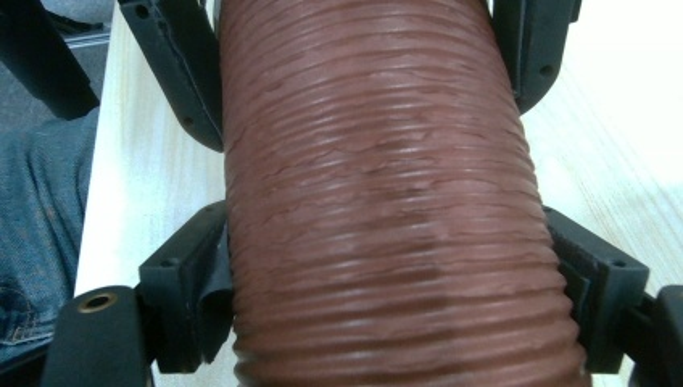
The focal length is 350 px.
1. What's the z-distance of the spot at pixel (379,113) from the camera?
6.0 centimeters
2. Determine whether point (492,124) or point (58,47) is closer to the camera.
Point (492,124)
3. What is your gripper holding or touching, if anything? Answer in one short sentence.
A large, reddish-brown ribbed object sits between the black fingers, and they seem to be touching its sides.
4. Is it more than 11 centimeters from the camera to point (559,318)? Reply YES or NO.
NO
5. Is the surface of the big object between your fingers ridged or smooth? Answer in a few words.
It's ridged.
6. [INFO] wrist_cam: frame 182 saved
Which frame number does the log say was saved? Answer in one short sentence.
The log says frame 182 was saved.
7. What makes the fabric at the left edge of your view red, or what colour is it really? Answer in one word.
Blue
